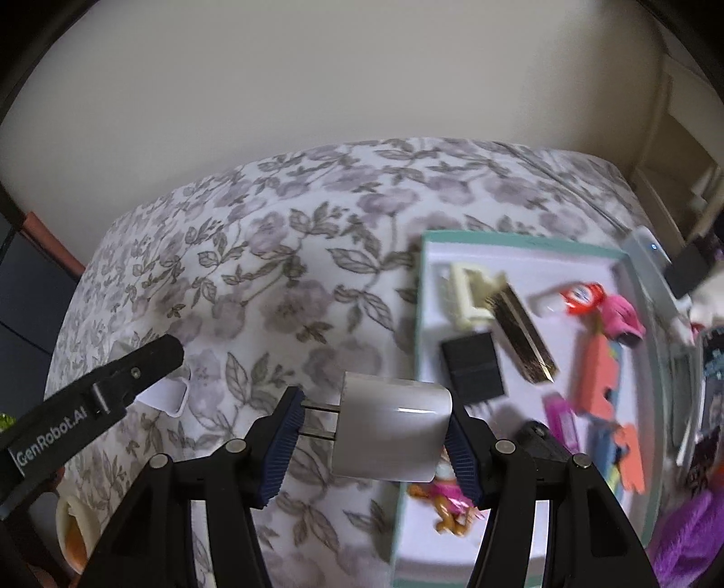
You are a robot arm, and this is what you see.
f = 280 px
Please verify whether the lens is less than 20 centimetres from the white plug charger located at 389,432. Yes.
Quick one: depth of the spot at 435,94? About 30.4 centimetres.
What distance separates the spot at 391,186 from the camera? About 31.7 centimetres.
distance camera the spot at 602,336 About 17.1 centimetres.
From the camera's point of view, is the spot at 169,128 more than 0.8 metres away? No.
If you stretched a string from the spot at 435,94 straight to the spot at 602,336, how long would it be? About 38.4 centimetres.
